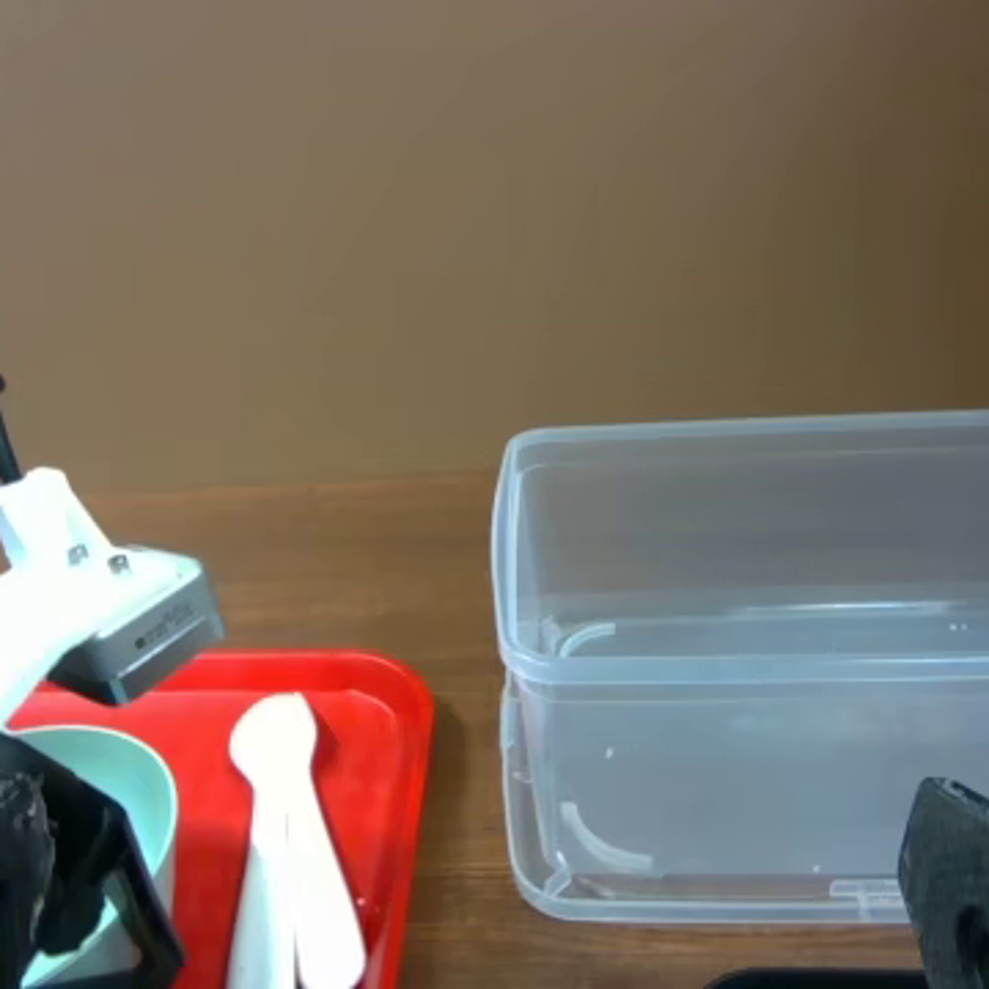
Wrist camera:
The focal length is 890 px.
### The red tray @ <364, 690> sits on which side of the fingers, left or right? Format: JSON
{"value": "left"}

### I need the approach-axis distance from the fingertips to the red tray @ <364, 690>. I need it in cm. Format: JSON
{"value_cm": 25.7}

